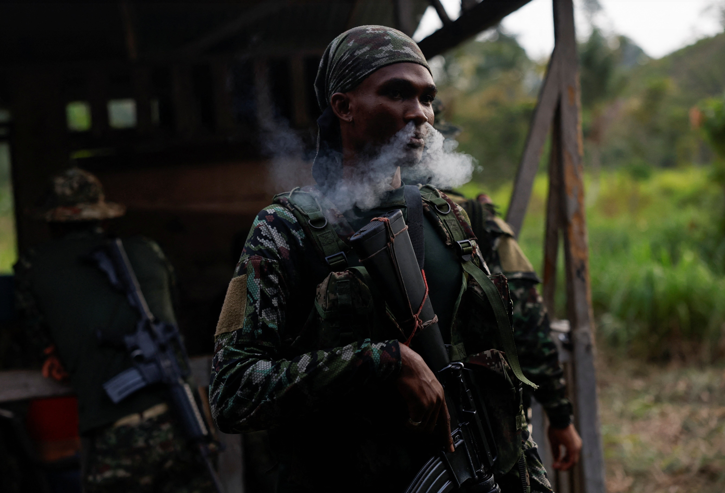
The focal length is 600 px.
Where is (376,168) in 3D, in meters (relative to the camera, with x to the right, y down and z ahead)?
(0.03, -0.18, 1.42)

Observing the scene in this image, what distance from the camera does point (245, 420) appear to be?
1182 millimetres

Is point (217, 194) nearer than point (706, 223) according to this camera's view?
Yes

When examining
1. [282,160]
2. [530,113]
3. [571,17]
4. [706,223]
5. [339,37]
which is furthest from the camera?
[530,113]

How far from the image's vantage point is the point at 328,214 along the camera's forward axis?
4.50 ft

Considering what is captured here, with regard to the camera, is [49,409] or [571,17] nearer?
[571,17]

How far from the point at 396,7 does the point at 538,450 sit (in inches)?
84.3

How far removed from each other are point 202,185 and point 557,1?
275 cm

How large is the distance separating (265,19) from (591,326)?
3.38m

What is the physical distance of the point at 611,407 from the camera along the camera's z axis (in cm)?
587

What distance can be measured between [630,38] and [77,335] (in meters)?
45.1

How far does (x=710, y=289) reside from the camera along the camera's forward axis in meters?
6.92

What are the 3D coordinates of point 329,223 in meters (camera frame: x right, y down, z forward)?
(-0.07, -0.05, 1.33)

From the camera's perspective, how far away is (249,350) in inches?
48.0

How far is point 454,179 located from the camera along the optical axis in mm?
1667

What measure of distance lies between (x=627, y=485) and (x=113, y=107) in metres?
29.4

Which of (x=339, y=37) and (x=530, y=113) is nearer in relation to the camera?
(x=339, y=37)

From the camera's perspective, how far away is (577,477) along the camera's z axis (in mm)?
3046

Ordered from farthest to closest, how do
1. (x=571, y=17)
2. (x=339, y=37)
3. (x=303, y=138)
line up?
(x=303, y=138)
(x=571, y=17)
(x=339, y=37)

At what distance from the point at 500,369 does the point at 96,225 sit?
2568 mm

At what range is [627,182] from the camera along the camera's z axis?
65.2ft

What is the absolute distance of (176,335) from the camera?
9.66 ft

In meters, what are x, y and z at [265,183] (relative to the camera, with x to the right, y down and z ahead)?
(-0.72, -0.46, 4.44)
